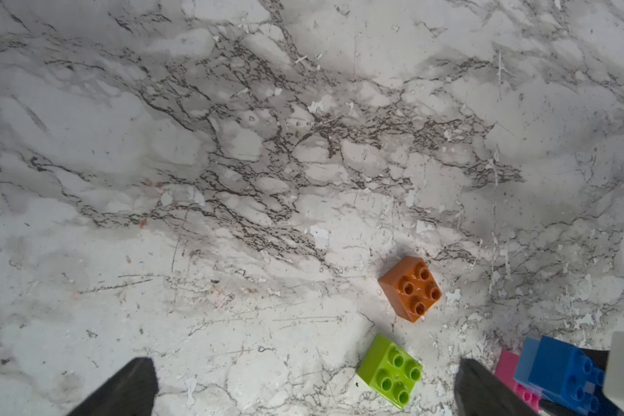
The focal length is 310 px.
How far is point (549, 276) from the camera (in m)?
0.284
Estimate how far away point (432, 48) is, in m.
0.264
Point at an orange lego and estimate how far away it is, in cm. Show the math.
Position in the image: (407, 283)
Edges: (391, 305), (430, 272)
Apparent span = sqrt((430 - 391)^2 + (305 - 272)^2) = 51 px
Real span ≈ 3.5 cm
Depth = focal length * real span / apparent span = 310 * 3.5 / 51 = 21.3 cm
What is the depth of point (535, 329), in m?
0.275
